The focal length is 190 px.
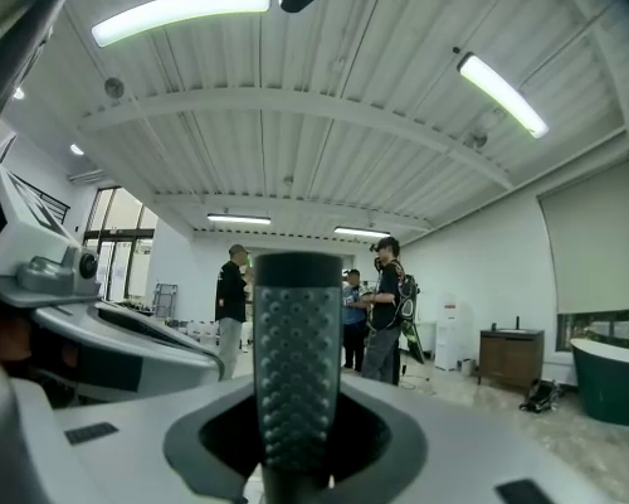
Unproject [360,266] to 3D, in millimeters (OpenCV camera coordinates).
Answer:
(1239, 377, 5074)

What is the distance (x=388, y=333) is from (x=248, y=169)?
2680mm

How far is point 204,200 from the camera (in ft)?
10.010

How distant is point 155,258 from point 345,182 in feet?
16.163

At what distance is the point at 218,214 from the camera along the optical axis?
3.208 m

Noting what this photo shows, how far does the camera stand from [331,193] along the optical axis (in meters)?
3.170

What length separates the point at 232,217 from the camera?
3253mm

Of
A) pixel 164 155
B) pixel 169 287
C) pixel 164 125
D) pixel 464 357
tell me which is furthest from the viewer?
pixel 169 287

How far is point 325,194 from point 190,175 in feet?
7.152

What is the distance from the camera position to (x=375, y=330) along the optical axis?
5.193ft

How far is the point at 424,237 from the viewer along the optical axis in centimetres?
404.7

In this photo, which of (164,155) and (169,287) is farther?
(169,287)

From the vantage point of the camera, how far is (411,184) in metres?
2.779

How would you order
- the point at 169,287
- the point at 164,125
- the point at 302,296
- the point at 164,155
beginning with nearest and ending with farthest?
1. the point at 302,296
2. the point at 164,125
3. the point at 164,155
4. the point at 169,287

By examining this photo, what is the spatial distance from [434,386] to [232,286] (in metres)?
2.795

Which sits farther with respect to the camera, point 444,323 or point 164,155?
point 444,323

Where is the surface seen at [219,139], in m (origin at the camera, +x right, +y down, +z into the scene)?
(-1.095, -1.374, 1.987)

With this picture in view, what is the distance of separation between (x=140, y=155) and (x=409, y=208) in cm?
443.3

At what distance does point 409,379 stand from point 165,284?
18.473 ft

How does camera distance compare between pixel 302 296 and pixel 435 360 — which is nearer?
pixel 302 296

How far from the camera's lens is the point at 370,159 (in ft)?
7.756

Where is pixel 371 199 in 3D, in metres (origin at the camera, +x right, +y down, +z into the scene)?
(0.999, -0.922, 3.284)

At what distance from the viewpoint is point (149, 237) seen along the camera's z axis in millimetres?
4220
